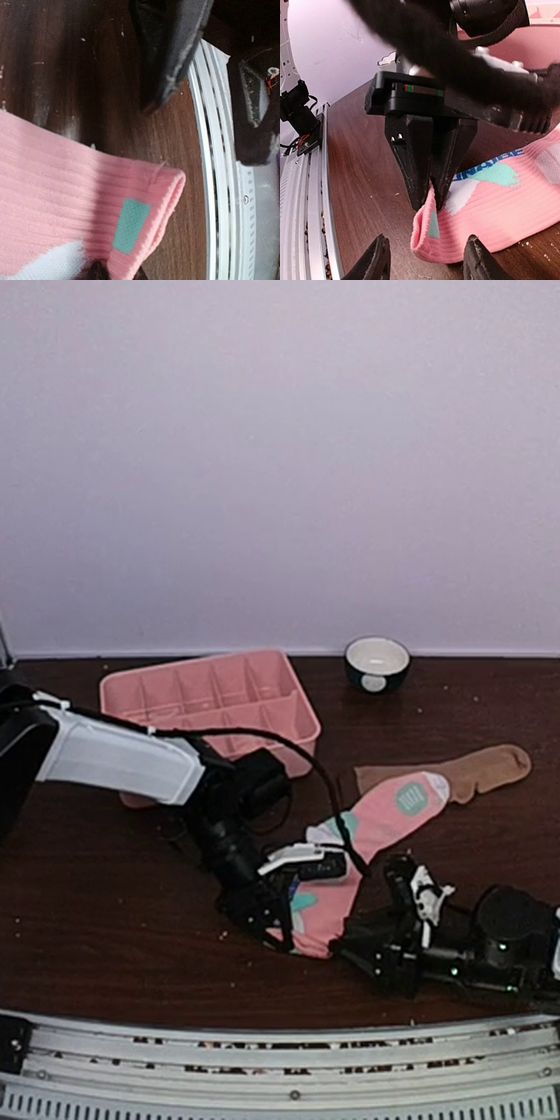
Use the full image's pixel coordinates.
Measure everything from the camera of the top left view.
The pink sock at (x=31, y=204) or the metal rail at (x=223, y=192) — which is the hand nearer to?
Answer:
the pink sock
